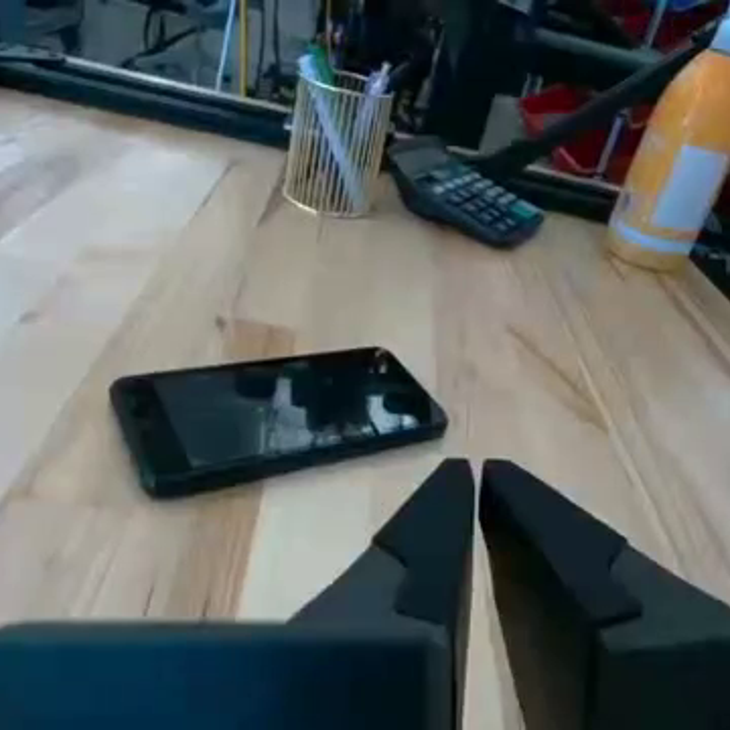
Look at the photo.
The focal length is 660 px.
How far in front of the tool tip does the phone at pixel 226,424 sit along the approach axis, ignoring sideways offset?
A) 32.9 inches
B) 15.2 inches
C) 3.2 inches
D) 7.0 inches
=> D
How should I move, left or right, to get my gripper in line with the phone at pixel 226,424?
A) left
B) right
=> A
